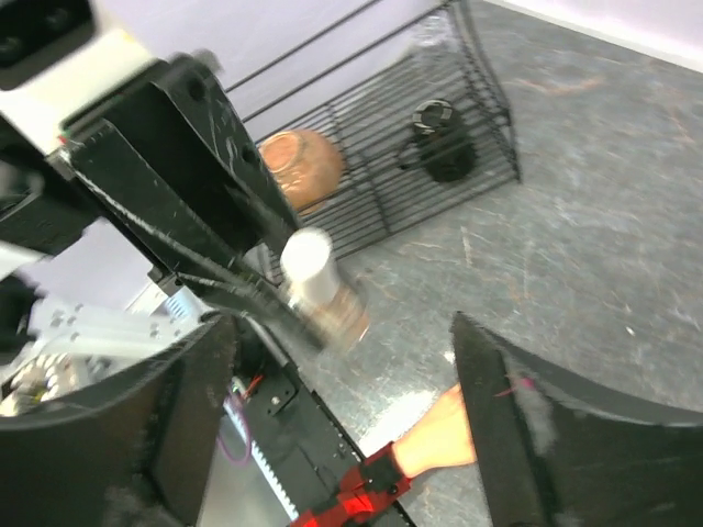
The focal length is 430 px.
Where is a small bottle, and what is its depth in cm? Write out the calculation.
Location: (321, 295)
Edges: (292, 306), (344, 279)
Apparent span = √((344 − 292)² + (306 − 279)²) = 59 px
Physical span ≈ 2.3 cm
Distance from the camera = focal length × physical span ÷ apparent span = 430 × 2.3 ÷ 59 = 16.8 cm
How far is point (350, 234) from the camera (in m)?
0.726
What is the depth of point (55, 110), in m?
0.160
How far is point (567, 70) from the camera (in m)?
0.676
